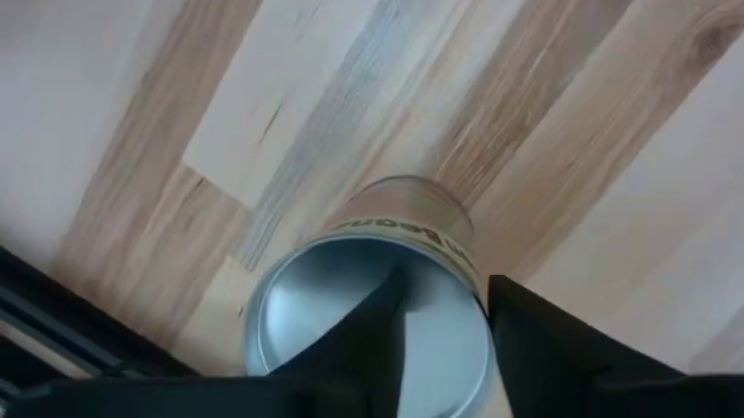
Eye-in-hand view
The depth of the upright green-bean can at 434,333 is 104 mm.
To bring the jaws onto the upright green-bean can at 434,333 vertically in the wrist view, the gripper should travel 7 mm down.
The side offset from the fingertips to the upright green-bean can at 434,333 works out to 4 mm left.
